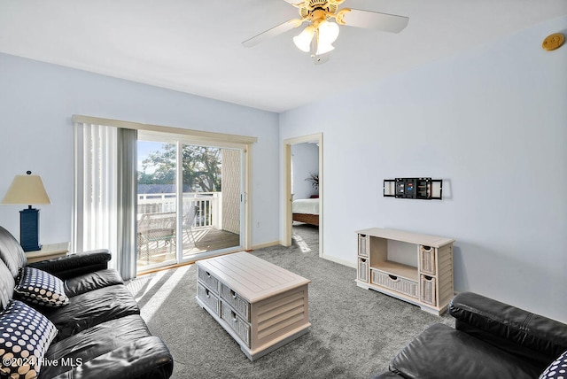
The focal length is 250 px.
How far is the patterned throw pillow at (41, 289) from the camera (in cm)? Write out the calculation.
Opposite edges: (15, 284), (69, 301)
Real size: about 36.6 cm
Size in pixels = sqrt((69 - 15)^2 + (301 - 284)^2) = 57 px
Depth = focal length * real size / size in pixels = 250 * 36.6 / 57 = 160.5 cm
